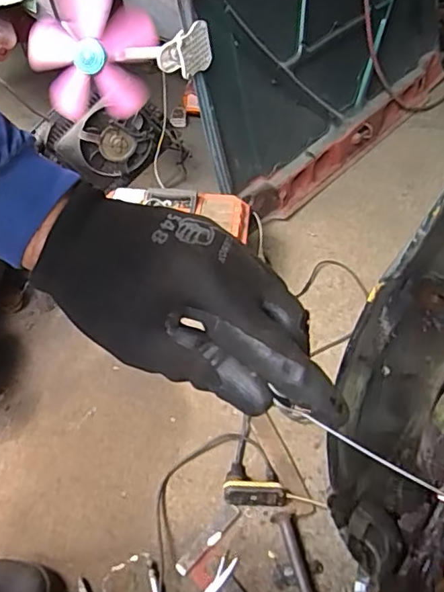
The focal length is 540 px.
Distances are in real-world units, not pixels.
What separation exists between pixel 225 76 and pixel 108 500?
1.02 metres

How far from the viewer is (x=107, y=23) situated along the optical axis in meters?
1.19

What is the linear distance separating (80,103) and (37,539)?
0.99m

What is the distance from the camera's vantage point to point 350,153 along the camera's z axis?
5.917 ft

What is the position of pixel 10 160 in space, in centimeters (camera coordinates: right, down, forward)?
(-11.4, -7.2, 27.1)

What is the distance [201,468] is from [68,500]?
27.4 centimetres

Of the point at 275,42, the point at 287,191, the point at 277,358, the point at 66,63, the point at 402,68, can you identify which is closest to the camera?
the point at 277,358

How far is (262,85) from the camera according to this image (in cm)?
145.7

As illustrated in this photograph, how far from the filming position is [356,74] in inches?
69.00

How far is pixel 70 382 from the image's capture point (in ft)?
4.25

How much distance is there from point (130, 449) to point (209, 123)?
2.569ft

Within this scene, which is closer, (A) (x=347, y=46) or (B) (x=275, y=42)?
(B) (x=275, y=42)

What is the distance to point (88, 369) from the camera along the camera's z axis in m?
1.32

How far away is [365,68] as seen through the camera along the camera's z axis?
1784 millimetres

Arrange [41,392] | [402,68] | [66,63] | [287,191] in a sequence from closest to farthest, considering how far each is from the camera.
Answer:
[66,63], [41,392], [287,191], [402,68]

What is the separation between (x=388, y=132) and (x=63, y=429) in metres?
1.46

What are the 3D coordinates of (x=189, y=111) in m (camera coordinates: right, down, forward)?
(-0.121, -0.715, 2.013)

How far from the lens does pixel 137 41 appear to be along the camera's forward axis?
1157 mm

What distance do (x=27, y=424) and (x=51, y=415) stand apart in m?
0.06

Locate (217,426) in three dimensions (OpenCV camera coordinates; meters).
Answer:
(-0.015, 0.270, 1.230)

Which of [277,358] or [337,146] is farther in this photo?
[337,146]

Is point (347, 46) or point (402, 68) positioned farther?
point (402, 68)

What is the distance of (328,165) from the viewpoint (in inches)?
68.57
